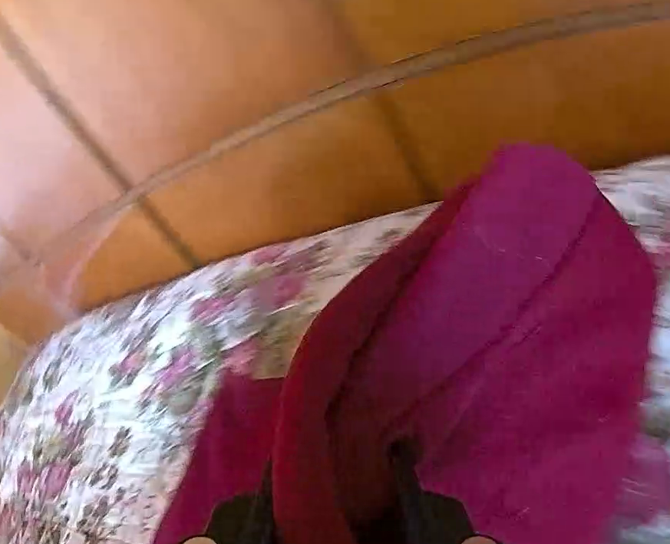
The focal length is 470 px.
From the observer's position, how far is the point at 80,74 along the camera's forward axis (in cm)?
49.8

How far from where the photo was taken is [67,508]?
41.4cm

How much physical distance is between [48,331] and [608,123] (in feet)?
3.889

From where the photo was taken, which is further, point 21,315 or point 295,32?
point 21,315

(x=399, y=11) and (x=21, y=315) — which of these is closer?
(x=399, y=11)

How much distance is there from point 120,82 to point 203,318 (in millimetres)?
312

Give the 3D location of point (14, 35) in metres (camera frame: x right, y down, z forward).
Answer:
(-0.413, -0.334, 0.460)

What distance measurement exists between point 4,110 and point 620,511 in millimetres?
826

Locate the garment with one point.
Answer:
(486, 368)

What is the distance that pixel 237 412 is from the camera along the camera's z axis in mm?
335

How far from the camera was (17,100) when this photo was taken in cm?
53.7

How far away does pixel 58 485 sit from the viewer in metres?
0.453

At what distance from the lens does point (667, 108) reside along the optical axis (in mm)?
369

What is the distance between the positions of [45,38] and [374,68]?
0.412 metres

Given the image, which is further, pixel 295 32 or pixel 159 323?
pixel 159 323

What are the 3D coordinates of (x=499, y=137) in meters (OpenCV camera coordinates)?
(0.168, -0.144, 0.456)

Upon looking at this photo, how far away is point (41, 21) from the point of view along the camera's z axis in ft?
1.460

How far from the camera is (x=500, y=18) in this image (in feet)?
1.219
